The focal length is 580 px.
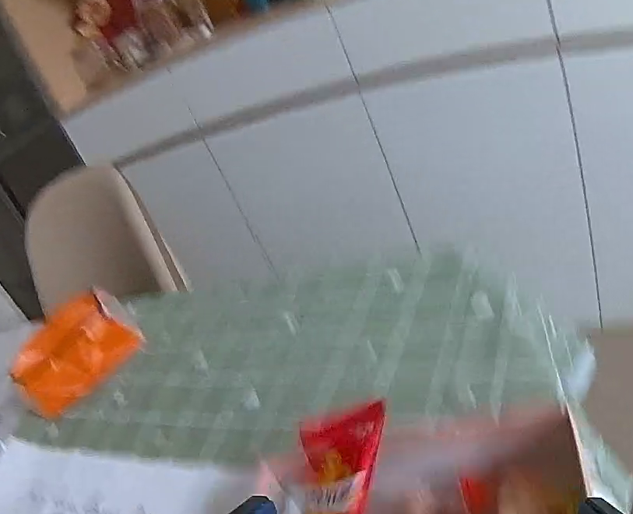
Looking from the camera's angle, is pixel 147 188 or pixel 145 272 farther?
pixel 147 188

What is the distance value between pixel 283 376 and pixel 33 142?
1.425 metres

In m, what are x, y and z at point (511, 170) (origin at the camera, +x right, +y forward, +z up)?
(0.415, 1.205, 0.199)

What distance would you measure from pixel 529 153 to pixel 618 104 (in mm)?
221

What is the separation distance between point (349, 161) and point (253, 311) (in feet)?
2.513

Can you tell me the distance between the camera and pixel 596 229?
1217 millimetres

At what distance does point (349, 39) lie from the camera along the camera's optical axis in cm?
114.3

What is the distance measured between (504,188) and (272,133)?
0.544m

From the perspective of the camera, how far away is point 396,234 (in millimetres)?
1413

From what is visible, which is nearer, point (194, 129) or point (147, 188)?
point (194, 129)

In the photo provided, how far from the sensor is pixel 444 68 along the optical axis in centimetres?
111.4

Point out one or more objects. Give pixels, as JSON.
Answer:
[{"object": "red stick-snack pack", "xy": [332, 512]}]

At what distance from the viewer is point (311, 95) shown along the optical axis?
125.1cm

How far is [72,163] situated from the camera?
1587mm

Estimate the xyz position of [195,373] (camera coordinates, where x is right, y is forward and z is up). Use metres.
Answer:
(-0.126, 0.580, -0.115)

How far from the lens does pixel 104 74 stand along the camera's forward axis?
5.005 ft

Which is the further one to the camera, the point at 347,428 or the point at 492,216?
the point at 492,216

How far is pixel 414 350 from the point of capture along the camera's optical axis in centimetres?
48.2
